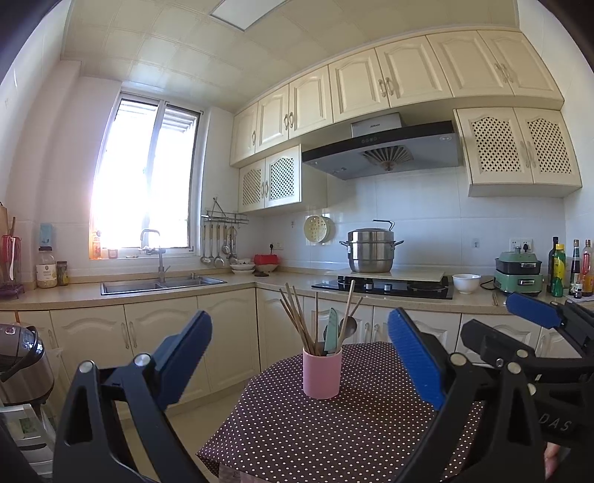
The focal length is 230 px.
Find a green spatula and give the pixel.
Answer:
(331, 331)

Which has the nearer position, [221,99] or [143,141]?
[143,141]

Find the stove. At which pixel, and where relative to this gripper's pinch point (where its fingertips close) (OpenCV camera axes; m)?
(385, 287), offset (0.420, 0.156, 0.914)

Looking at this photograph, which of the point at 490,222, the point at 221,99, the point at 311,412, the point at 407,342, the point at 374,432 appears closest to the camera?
the point at 407,342

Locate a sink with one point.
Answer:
(159, 286)

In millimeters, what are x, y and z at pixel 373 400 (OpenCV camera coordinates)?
(155, 314, 380)

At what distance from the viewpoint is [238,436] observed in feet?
0.917

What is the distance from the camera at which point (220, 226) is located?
75.25 inches

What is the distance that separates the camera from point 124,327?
2.679 ft

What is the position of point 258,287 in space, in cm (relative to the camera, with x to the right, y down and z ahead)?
(-26.8, 25.9, 147.7)

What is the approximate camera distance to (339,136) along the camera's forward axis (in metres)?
1.409

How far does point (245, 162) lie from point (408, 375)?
197.6 cm

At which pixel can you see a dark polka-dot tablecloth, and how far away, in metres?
(335, 438), 0.279 metres

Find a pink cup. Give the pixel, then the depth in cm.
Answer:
(323, 372), 40.5 cm

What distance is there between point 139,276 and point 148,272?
0.078 meters

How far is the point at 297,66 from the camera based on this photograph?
132.3 centimetres

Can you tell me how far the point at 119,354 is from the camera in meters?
0.772

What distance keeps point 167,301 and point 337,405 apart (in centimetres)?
99.3

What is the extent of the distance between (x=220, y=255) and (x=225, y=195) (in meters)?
0.545

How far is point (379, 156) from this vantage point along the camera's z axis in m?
1.229

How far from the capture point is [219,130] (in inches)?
73.03

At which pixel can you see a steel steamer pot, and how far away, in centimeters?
[371,251], 120.1 centimeters

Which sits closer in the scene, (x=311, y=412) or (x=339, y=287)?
(x=311, y=412)
